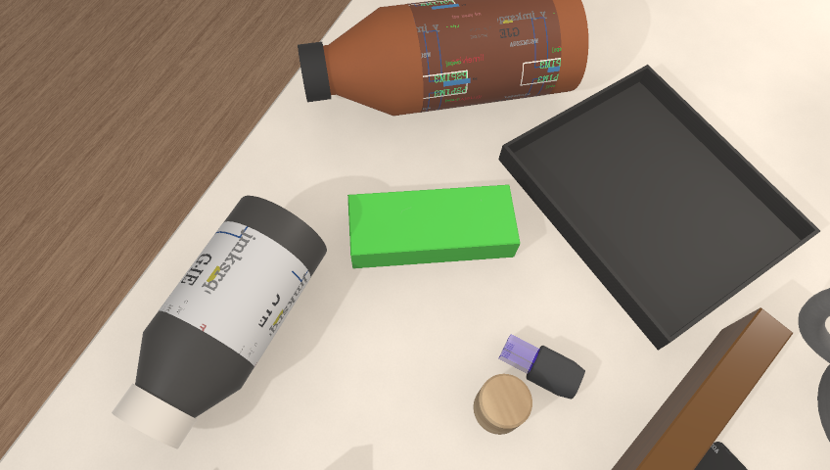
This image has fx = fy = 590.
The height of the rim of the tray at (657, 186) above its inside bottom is 0.5 in.
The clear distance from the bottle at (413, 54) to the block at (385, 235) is 1.8 in.
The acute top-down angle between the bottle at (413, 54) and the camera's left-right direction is 11 degrees.
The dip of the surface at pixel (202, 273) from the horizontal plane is 25 degrees.
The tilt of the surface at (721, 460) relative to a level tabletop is 0 degrees.
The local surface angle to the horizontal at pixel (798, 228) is 89 degrees.
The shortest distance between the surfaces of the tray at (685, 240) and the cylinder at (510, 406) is 2.8 in.
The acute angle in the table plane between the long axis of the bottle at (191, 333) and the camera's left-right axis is 63 degrees.
